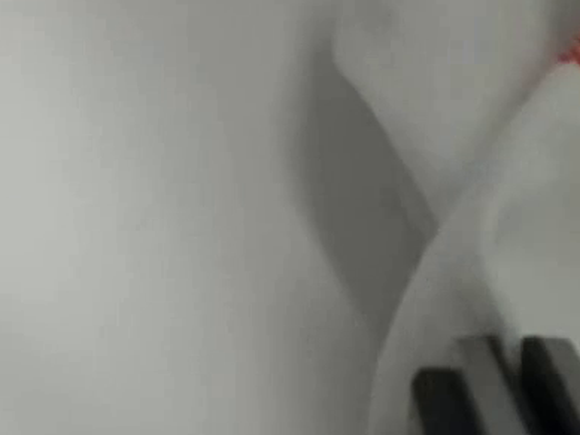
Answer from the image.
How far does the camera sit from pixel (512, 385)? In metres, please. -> 0.154 meters
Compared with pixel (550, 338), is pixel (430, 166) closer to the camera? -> no
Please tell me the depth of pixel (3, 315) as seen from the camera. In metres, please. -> 0.254 meters
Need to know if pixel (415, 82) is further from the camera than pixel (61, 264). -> no
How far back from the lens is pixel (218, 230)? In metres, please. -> 0.248 meters
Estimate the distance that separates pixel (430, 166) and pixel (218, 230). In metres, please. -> 0.064 meters
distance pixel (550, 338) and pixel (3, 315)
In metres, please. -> 0.137 meters
